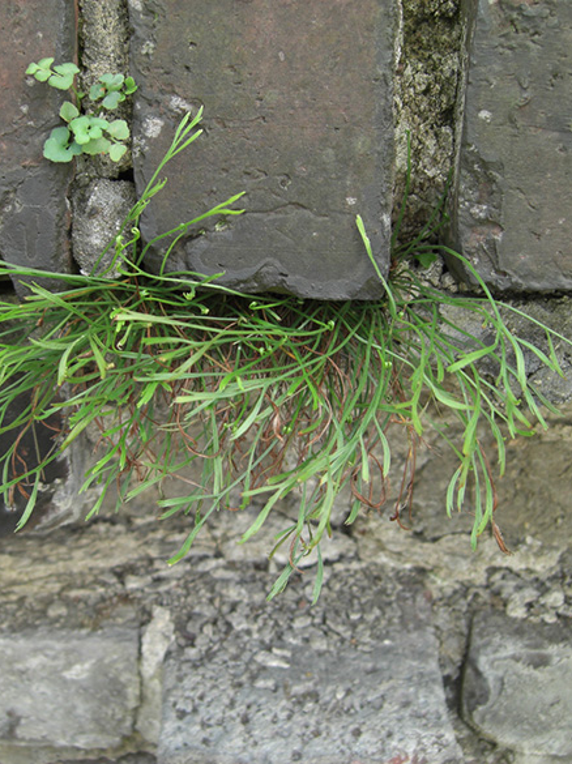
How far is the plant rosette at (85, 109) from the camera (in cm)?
32.6
